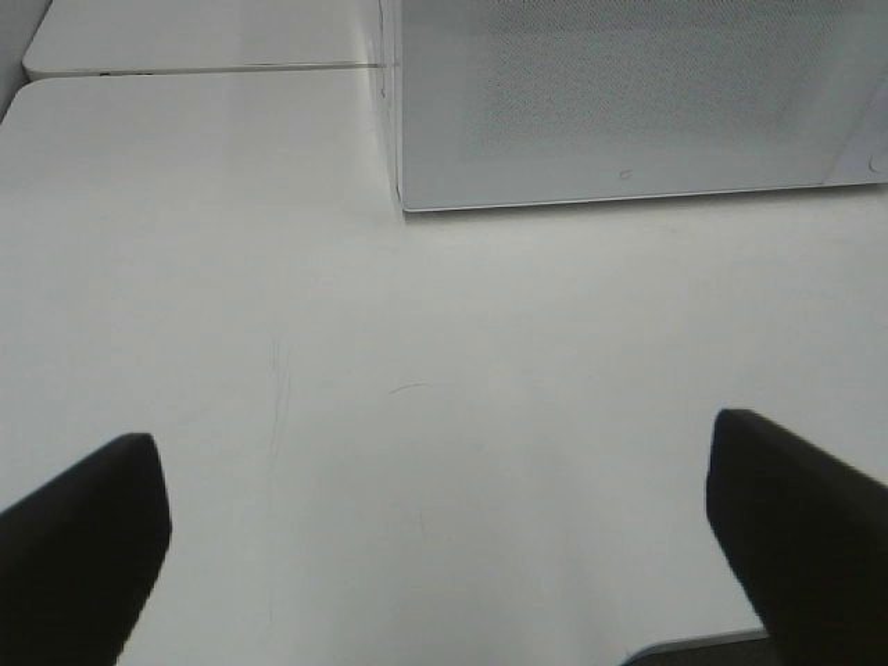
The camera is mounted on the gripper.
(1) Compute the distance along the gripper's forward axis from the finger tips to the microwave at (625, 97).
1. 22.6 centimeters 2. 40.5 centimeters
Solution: 2. 40.5 centimeters
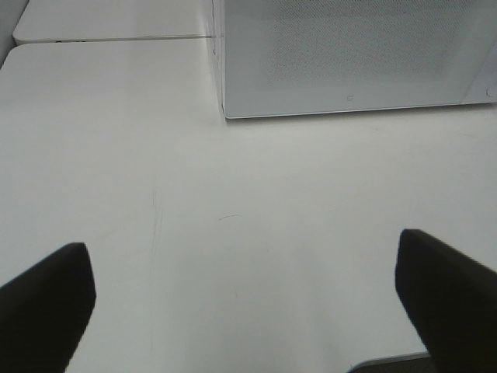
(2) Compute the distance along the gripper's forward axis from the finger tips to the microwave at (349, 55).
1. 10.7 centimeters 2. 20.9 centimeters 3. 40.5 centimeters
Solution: 3. 40.5 centimeters
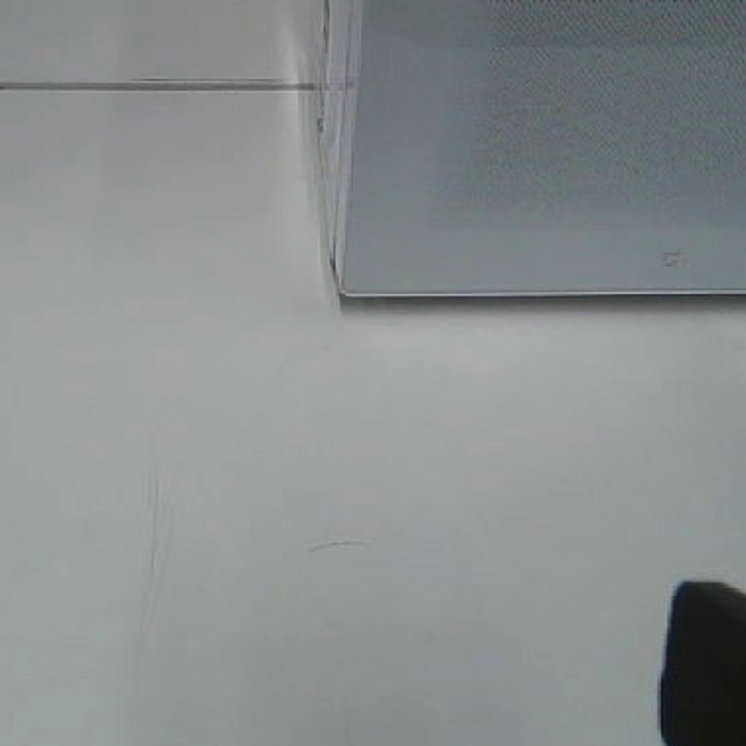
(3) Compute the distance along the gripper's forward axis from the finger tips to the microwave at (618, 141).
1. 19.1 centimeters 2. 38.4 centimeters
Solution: 2. 38.4 centimeters
